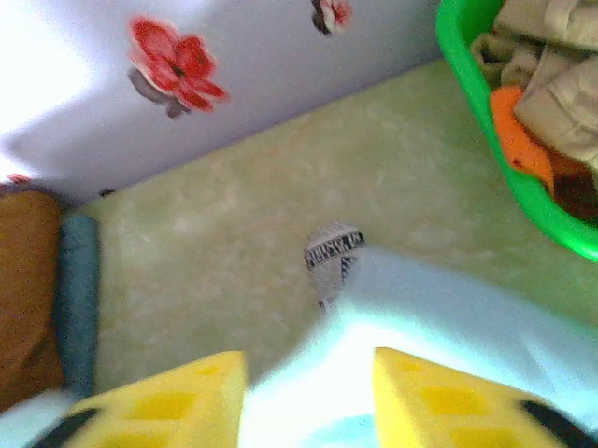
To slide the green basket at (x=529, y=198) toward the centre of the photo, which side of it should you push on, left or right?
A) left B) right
B
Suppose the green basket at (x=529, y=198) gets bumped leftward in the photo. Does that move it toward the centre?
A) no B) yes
B
